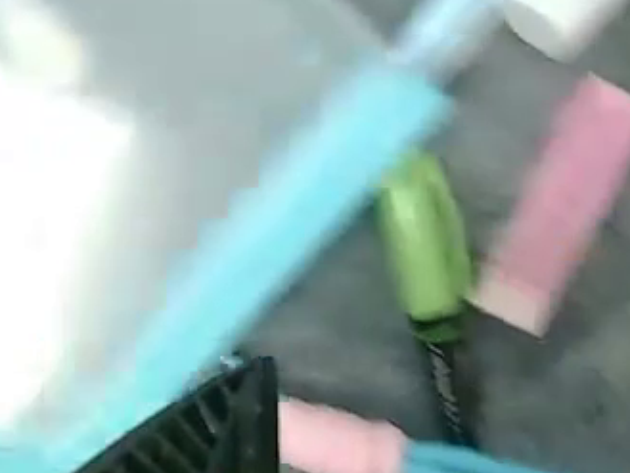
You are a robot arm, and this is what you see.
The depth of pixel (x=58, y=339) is 19.4 centimetres.
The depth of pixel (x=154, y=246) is 19.5 centimetres.
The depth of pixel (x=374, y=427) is 19.5 centimetres.
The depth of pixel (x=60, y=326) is 19.3 centimetres.
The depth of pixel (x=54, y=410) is 19.4 centimetres.
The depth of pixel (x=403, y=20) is 19.7 centimetres.
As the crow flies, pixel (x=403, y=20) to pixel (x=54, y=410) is 11.8 centimetres.
